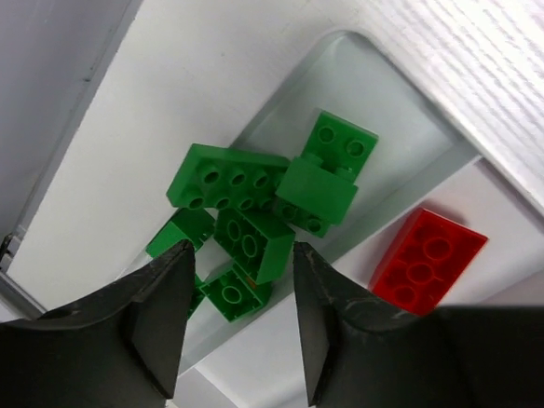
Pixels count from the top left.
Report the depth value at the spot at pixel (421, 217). Roughly 17.5 centimeters.
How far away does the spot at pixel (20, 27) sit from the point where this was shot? Close to 19.3 centimeters.
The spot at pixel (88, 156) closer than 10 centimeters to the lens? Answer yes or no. No.
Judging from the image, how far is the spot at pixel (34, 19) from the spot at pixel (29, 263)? It comes to 21.0 centimeters.
